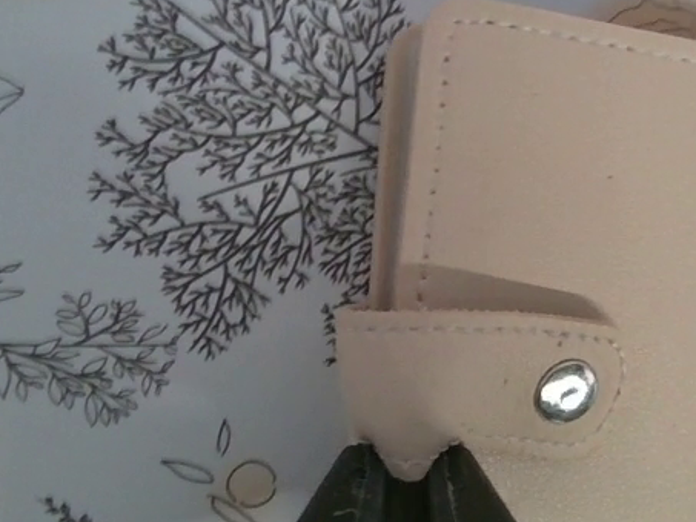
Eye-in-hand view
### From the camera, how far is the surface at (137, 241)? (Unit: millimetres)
Its depth is about 94 mm.

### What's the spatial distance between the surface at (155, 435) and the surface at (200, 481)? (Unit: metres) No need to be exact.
approx 0.01 m

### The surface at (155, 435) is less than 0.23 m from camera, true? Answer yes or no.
yes

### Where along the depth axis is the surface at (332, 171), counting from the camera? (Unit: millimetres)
99 mm from the camera.

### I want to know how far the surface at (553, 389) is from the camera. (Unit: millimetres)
I'd say 90 mm.

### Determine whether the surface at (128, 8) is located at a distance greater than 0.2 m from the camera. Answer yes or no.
no

